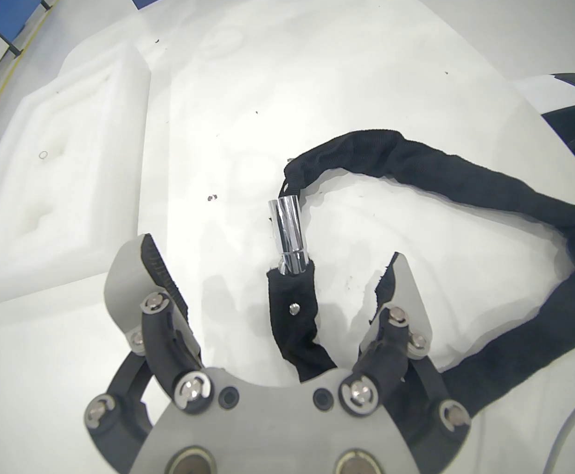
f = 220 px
Q: Pixel (343, 11) to the chrome lock cylinder @ (290, 235), how far? Reply in plain English.
A: The Euclidean distance from pixel (343, 11) to the chrome lock cylinder @ (290, 235) measures 32.1 cm.
Q: Find the depth of the chrome lock cylinder @ (290, 235). Reply in plain English.
A: Measured from the camera, the chrome lock cylinder @ (290, 235) is 13.4 cm away.
Q: If you measured straight from pixel (245, 301) to pixel (212, 137) with a ruler, what would you get? Reply in plain English.
A: Going straight from pixel (245, 301) to pixel (212, 137) covers 17.2 cm.
Q: In this picture, how far from the camera is pixel (212, 137)? Reply in plain English.
A: The photo places pixel (212, 137) at a depth of 22.7 cm.
Q: So how far away from us is pixel (158, 247) in this picture? Reply in plain English.
A: Pixel (158, 247) is at a depth of 18.6 cm.
Q: Estimate the distance from the camera to pixel (41, 107). Reply in plain English.
A: The distance between the camera and pixel (41, 107) comes out to 27.6 cm.
Q: Between pixel (158, 247) and pixel (331, 307), what's the distance? Reply in plain English.
A: The Euclidean distance from pixel (158, 247) to pixel (331, 307) measures 15.1 cm.
Q: Estimate how far from the lens pixel (331, 307) is. Reply in plain English.
A: Looking through the camera, pixel (331, 307) is about 14.4 cm away.
